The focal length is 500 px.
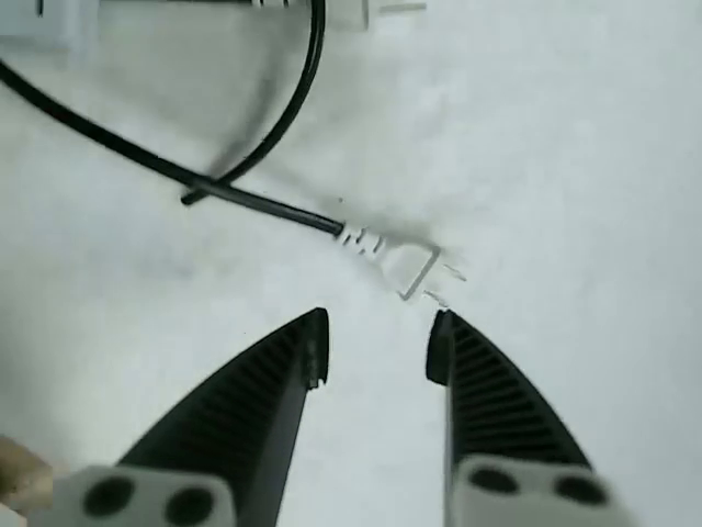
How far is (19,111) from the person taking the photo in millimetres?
150

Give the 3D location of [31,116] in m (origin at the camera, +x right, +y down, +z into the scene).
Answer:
(-0.095, -0.042, 0.151)

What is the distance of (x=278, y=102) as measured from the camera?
16.3 centimetres

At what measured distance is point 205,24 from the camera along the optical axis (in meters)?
0.153

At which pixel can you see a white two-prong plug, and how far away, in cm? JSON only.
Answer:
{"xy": [411, 267], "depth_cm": 19.0}

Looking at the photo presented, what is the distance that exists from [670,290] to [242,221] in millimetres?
184

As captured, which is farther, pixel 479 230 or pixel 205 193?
pixel 479 230

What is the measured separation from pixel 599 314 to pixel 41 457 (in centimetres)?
22.8

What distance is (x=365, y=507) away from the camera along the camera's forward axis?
0.220m

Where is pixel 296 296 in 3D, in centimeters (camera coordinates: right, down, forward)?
(-1.8, 1.5, 18.5)

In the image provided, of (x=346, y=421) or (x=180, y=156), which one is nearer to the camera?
(x=180, y=156)

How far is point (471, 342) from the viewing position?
115 millimetres

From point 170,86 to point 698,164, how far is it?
7.95 inches

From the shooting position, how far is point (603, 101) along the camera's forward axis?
0.607 ft

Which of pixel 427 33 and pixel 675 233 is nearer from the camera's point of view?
pixel 427 33

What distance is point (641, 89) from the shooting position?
0.611ft

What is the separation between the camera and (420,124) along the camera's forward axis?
0.175m

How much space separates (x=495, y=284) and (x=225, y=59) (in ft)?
0.423
